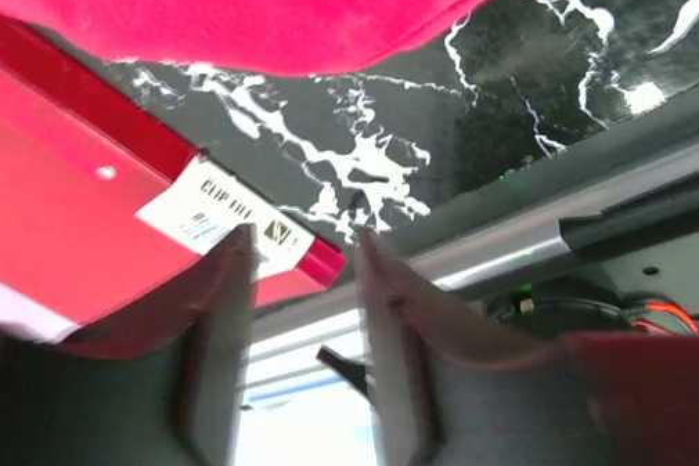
### Work out how far left or right the white label is from the claw.
left 4.6 centimeters

### How far ahead of your fingertips is the white label, counting only the way the gripper faces?
6.2 centimeters

